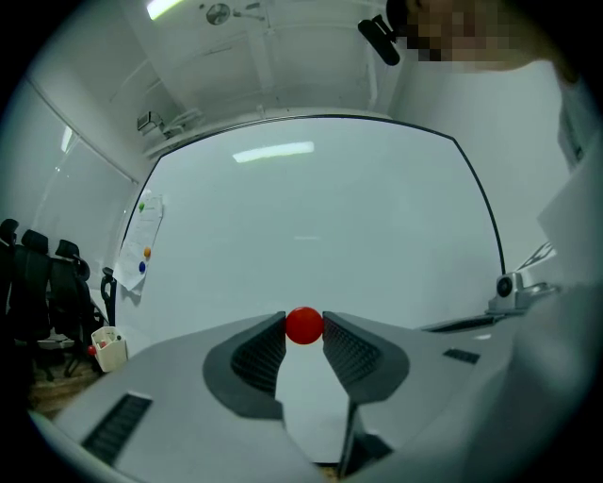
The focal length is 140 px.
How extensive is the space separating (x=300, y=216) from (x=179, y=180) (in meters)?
0.403

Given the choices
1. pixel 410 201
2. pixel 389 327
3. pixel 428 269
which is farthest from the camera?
pixel 410 201

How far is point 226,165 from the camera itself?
1.033 feet

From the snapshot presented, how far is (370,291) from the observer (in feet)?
0.669

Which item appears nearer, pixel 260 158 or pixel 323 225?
pixel 323 225

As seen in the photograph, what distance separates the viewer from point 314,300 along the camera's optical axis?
0.691 feet

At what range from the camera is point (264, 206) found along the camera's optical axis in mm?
266

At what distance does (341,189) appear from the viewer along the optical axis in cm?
25.7

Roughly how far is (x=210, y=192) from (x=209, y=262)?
0.169 m

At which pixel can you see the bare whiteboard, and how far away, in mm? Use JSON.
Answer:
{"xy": [310, 217], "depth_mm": 248}

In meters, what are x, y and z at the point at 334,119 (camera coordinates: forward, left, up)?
(0.321, -0.089, 0.344)

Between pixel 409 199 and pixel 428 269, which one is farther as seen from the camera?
pixel 409 199

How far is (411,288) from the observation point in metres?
0.195

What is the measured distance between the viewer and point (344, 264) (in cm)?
22.0

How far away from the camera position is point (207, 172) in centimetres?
31.9

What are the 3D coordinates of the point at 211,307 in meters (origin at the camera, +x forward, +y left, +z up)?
(0.224, 0.168, -0.121)

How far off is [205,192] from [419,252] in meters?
0.471

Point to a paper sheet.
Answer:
(141, 245)

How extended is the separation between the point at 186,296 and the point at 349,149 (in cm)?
47.6
